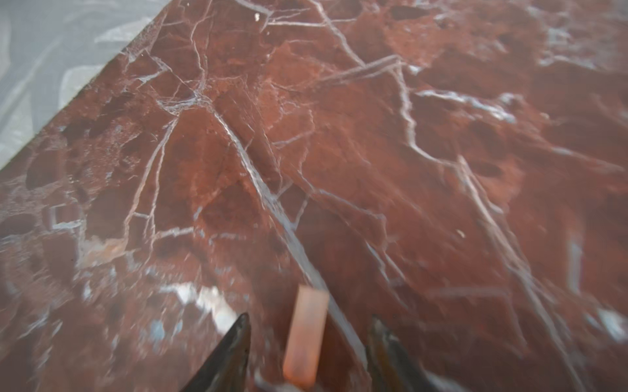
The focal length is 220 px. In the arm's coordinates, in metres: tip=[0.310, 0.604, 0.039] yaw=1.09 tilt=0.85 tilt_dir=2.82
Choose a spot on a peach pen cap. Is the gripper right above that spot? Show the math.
Peach pen cap: pixel (306, 335)
Where the gripper would land: (308, 319)
Offset right in the image ≈ -0.001 m
Offset up in the image ≈ -0.007 m
Image right, in the arm's axes = (cos(yaw), sin(yaw)) = (cos(1.09), sin(1.09)) = (0.462, 0.887)
Image up, in the arm's axes = (-sin(yaw), cos(yaw)) = (-0.887, 0.462)
Move = offset right × image right + offset up × image up = -0.001 × (0.462, 0.887) + (-0.007) × (-0.887, 0.462) = (0.006, -0.004) m
New position = tip + move = (0.310, 0.604) + (0.006, -0.004) = (0.316, 0.600) m
Length of the move = √(0.006² + (-0.004)²) = 0.007 m
Lined up (within 0.02 m)? 0.007 < 0.02, so yes
